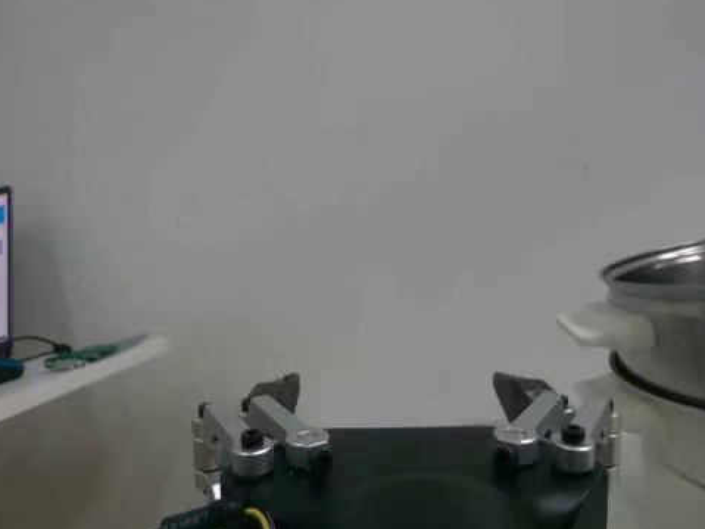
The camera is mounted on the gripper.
Relative to the camera, pixel (46, 419) sits at a depth of seventy-nine centimetres.
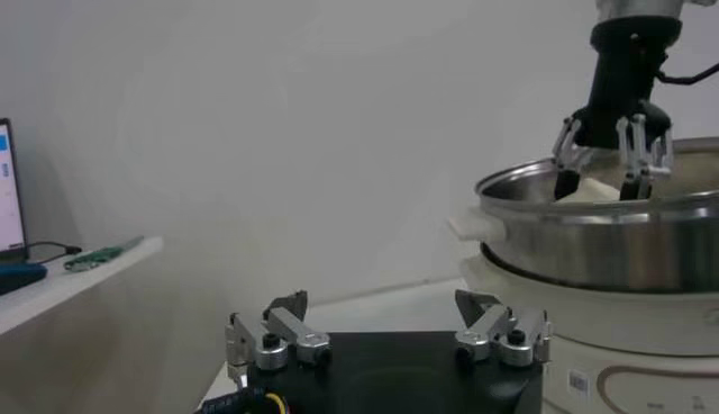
Relative to the camera, pixel (617, 252) sits at a depth of twenty-eight centimetres.
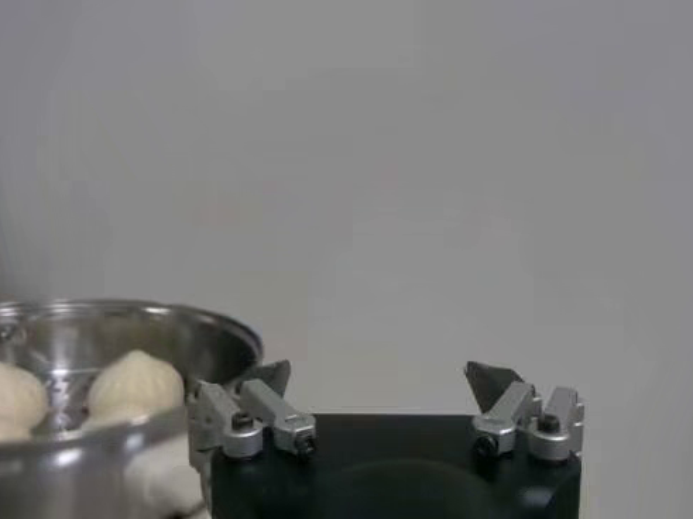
Relative to the camera, pixel (607, 375) sits at a depth of forty-four centimetres.
